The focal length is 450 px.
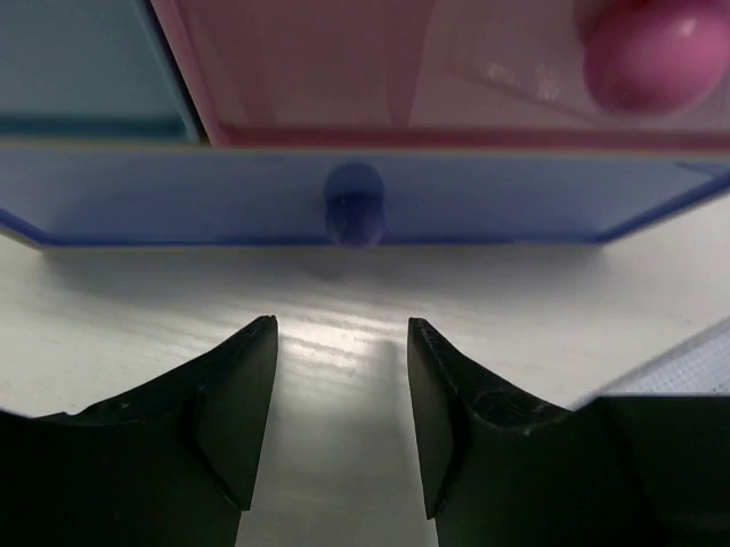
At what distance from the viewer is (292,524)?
153 mm

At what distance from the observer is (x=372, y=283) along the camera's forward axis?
6.93 inches

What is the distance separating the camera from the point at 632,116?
0.073 m

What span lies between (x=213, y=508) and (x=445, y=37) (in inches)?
3.77

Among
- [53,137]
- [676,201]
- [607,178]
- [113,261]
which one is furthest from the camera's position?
[113,261]

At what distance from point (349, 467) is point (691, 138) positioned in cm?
14.1

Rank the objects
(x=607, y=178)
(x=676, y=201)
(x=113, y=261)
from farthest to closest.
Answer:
(x=113, y=261), (x=676, y=201), (x=607, y=178)

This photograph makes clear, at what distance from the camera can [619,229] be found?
0.173 meters

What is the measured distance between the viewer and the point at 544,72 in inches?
3.09

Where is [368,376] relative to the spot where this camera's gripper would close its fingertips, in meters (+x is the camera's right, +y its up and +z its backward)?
(0.010, -0.020, -0.018)

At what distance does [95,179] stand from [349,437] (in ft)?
0.378

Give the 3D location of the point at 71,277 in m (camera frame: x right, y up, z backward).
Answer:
(-0.105, 0.000, -0.164)

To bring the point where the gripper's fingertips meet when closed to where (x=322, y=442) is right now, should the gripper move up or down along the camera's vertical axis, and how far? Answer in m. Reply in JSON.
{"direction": "down", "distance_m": 0.042}

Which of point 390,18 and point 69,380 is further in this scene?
point 69,380

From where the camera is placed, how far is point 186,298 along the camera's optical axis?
0.167 metres

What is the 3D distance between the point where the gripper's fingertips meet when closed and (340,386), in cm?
2.8

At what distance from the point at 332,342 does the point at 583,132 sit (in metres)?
0.108

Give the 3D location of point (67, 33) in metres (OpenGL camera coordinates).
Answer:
(-0.042, 0.036, -0.065)

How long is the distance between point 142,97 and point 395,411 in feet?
0.426

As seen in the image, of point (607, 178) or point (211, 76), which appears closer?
point (211, 76)

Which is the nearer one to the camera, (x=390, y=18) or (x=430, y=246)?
(x=390, y=18)

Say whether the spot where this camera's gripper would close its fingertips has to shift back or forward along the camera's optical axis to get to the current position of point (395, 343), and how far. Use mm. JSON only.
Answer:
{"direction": "forward", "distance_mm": 22}

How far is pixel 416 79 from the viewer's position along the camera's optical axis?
0.079 metres

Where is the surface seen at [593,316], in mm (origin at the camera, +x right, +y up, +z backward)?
(98, -16, -184)

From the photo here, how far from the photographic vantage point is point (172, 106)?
0.273 feet

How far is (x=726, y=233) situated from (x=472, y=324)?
0.426ft

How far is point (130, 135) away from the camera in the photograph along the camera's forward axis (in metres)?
0.091
